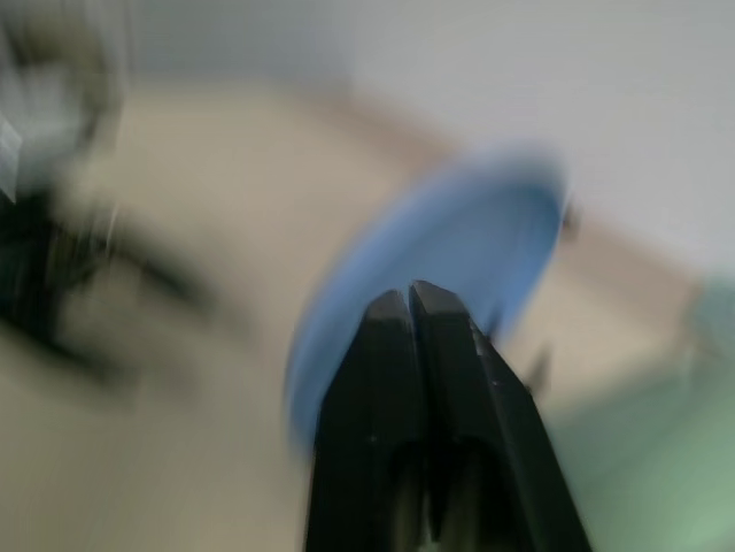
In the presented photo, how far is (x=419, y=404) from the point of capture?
0.063 m

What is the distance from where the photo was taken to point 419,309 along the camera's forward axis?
7.9 centimetres

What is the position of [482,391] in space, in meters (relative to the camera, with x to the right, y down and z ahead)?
(0.017, 0.016, 0.063)

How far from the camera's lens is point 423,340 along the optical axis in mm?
73

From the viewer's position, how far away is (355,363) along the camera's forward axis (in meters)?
0.068

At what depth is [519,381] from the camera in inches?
2.58

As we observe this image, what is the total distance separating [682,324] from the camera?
42.8cm

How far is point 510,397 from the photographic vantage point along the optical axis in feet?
0.207

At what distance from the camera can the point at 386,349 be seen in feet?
0.231

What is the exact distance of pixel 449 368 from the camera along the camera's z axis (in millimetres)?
65
